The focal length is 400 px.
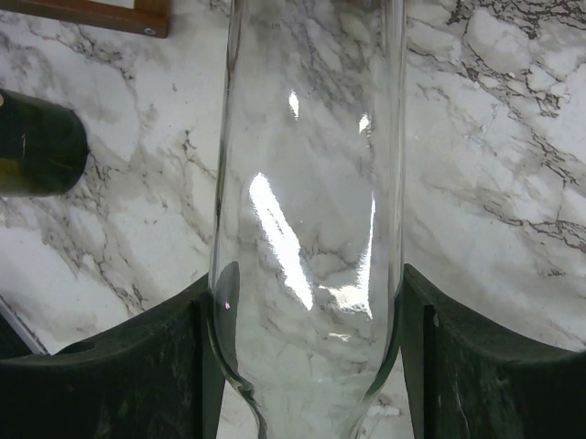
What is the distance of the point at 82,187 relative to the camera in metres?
0.32

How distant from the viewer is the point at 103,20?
0.27 metres

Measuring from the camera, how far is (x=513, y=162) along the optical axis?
0.20 m

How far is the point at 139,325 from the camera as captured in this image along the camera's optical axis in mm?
93

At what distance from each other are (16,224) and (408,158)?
1.080ft

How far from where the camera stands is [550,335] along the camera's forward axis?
188 mm

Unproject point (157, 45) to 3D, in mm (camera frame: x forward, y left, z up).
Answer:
(290, 94, 123)

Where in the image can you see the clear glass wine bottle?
(308, 175)

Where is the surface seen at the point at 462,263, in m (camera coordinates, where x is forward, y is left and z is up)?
(0.206, -0.092, -0.024)

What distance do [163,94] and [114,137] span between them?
5.3cm

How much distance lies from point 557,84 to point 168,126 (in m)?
0.24

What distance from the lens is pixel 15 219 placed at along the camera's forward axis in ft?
1.17

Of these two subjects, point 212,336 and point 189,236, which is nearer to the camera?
point 212,336

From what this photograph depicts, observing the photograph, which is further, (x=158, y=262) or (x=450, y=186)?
(x=158, y=262)

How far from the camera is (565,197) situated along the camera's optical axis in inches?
7.28

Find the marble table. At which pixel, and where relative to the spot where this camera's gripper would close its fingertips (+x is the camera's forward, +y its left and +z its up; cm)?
[537, 183], offset (4.1, -11.5, 3.8)

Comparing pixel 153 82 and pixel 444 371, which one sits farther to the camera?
pixel 153 82

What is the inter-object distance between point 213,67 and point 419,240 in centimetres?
17.6

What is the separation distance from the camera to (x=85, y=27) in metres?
0.32
